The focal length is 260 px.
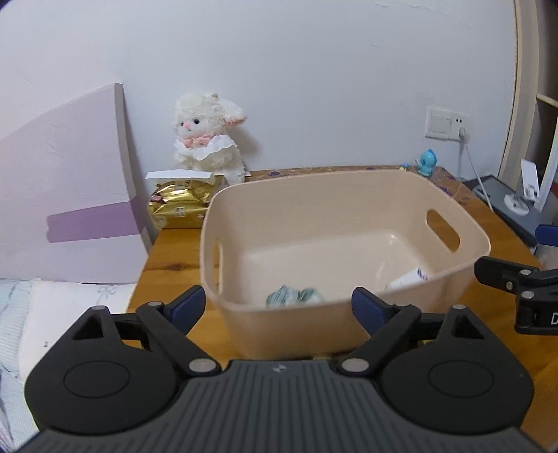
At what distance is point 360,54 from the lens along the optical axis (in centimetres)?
49.4

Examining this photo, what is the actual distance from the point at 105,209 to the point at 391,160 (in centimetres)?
77.4

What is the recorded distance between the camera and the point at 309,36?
1.535ft

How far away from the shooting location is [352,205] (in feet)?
1.231

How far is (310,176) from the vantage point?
1.128ft

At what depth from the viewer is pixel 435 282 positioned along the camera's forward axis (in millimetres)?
187

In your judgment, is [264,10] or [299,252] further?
[264,10]

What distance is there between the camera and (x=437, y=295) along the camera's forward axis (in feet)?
0.680

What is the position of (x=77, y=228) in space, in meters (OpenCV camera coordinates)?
(-0.569, 0.004, 0.569)

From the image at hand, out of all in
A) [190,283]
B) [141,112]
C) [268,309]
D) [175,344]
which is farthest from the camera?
[141,112]

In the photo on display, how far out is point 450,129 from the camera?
604mm

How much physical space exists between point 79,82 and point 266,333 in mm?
730

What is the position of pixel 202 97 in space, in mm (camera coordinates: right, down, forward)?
(-155, -258, 458)

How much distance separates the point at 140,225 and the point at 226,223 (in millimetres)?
395

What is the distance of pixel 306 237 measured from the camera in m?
0.393

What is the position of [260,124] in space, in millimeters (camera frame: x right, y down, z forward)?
(-48, -244, 587)

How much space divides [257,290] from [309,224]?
0.400ft

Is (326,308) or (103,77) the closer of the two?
(326,308)

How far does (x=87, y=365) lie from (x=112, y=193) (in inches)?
24.51

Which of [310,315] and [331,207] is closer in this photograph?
[310,315]

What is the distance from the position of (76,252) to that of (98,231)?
138 millimetres

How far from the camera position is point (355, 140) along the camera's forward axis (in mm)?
626

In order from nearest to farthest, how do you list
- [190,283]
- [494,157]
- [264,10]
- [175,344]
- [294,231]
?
[175,344] → [190,283] → [294,231] → [264,10] → [494,157]
